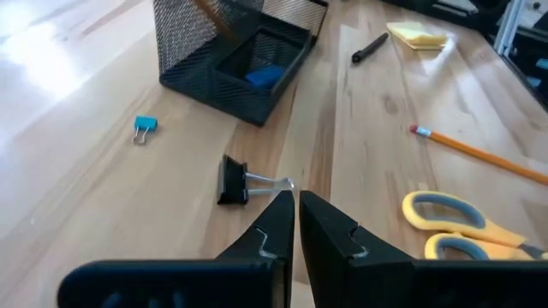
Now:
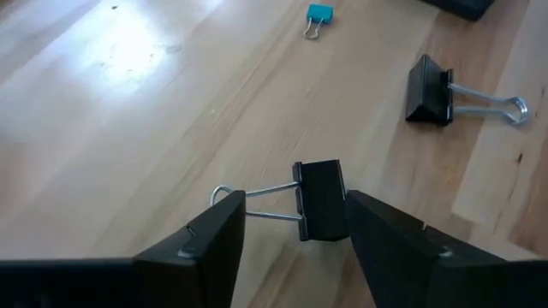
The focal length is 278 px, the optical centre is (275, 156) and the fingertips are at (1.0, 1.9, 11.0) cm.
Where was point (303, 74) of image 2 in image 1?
[131, 175]
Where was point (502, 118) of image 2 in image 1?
[281, 193]
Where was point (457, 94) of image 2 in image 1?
[252, 180]
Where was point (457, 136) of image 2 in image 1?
[254, 210]
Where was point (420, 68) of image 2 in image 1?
[224, 164]
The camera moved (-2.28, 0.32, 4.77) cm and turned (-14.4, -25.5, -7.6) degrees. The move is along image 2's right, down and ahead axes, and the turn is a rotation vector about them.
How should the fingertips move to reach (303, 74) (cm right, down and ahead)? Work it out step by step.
Same point in image 1: (131, 175)
Lens distortion: small
With the camera's turn undone = (131, 175) rotated by (14.4, 25.5, 7.6) degrees = (268, 96)
Disparity in x = 268 − 303 = -35 px
Pixels from centre = 268 − 275 = -7 px
Depth = (focal length × move right − pixels from centre × move ahead) / disparity = (278 × (-2.28) − (-7) × 4.77) / (-35) = (-633.84 − (-33.39)) / (-35) = -600.45 / (-35) = 17.2 cm
Right of the camera = (x − centre x) × depth / focal length = (303 − 275) × 17.2 / 278 = 1.7 cm
Down from the camera = (y − centre y) × depth / focal length = (74 − 156) × 17.2 / 278 = -5.1 cm
From the fingertips = (right, down, depth) − fingertips = (1.7, -5.1, 17.2) − (1.0, 1.9, 11.0) = (0.7, -7.0, 6.2) cm
Between the fingers? no
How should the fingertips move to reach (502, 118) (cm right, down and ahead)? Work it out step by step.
Same point in image 1: (281, 193)
Lens distortion: small
With the camera's turn undone = (281, 193) rotated by (14.4, 25.5, 7.6) degrees = (414, 132)
Disparity in x = 414 − 502 = -88 px
Pixels from centre = 414 − 275 = 139 px
Depth = (focal length × move right − pixels from centre × move ahead) / disparity = (278 × (-2.28) − 139 × 4.77) / (-88) = (-633.84 − 663.03) / (-88) = -1296.87 / (-88) = 14.7 cm
Right of the camera = (x − centre x) × depth / focal length = (502 − 275) × 14.7 / 278 = 12.0 cm
Down from the camera = (y − centre y) × depth / focal length = (118 − 156) × 14.7 / 278 = -2.0 cm
From the fingertips = (right, down, depth) − fingertips = (12.0, -2.0, 14.7) − (1.0, 1.9, 11.0) = (11.0, -3.9, 3.7) cm
Between the fingers? no
